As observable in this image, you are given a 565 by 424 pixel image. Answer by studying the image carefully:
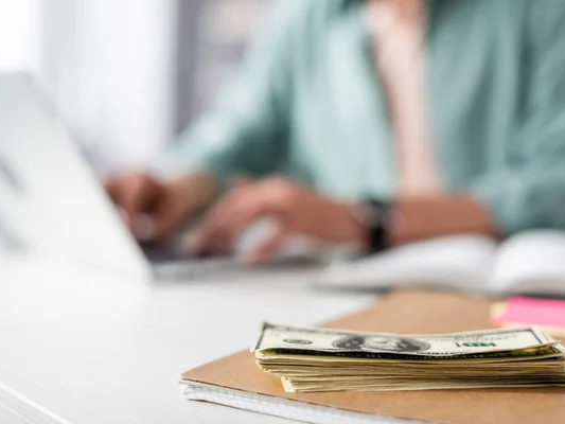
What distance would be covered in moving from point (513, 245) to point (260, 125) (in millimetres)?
908

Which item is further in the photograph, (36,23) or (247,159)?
(36,23)

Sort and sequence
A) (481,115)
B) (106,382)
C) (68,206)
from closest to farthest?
1. (106,382)
2. (68,206)
3. (481,115)

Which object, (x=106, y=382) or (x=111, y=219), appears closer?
(x=106, y=382)

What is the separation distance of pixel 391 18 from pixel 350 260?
66cm

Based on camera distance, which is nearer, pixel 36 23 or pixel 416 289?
pixel 416 289

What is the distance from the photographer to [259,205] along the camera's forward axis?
1.09m

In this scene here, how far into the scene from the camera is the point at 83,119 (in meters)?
3.76

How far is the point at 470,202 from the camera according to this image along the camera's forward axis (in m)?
1.19

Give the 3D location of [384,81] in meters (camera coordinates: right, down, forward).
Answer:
(0.21, -0.27, 1.65)

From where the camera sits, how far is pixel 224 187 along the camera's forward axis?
58.3 inches

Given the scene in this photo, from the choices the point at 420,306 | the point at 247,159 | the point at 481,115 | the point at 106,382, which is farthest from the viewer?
the point at 247,159

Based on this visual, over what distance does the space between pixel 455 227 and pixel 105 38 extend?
9.76ft

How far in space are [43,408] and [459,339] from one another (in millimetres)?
277

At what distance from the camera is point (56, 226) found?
3.44 ft

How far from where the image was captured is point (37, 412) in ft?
1.67

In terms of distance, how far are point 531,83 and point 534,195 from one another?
35 cm

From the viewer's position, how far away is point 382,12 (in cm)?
165

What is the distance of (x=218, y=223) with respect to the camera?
1125 mm

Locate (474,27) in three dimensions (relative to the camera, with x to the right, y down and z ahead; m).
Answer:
(0.36, -0.34, 1.49)

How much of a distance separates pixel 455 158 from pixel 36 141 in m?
0.89

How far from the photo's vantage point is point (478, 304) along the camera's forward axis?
0.81m

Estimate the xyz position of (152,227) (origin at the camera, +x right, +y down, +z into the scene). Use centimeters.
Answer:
(-21, 2, 129)
